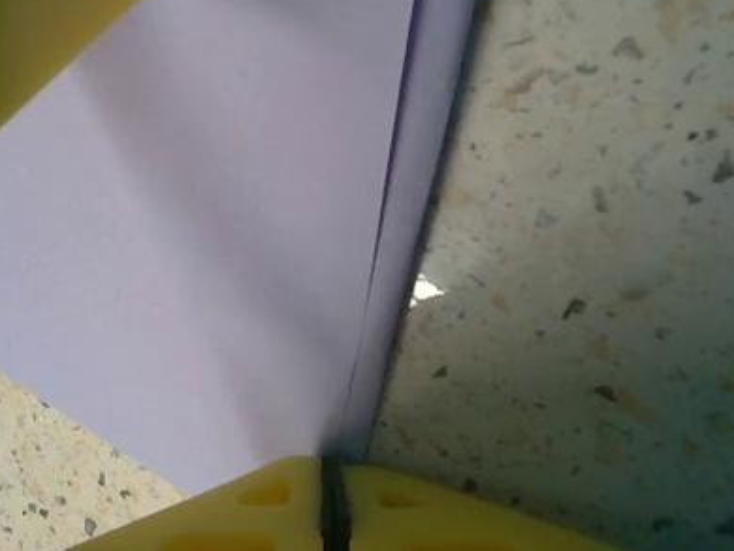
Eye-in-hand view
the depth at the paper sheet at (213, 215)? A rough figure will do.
From the lens, the paper sheet at (213, 215) is about 0.09 meters away.
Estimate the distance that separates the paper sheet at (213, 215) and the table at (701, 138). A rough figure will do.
The segment joining the paper sheet at (213, 215) and the table at (701, 138) has a length of 0.06 meters.
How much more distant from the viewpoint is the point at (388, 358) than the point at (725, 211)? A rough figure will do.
Relative to the point at (725, 211), the point at (388, 358) is further back by 0.02 meters.
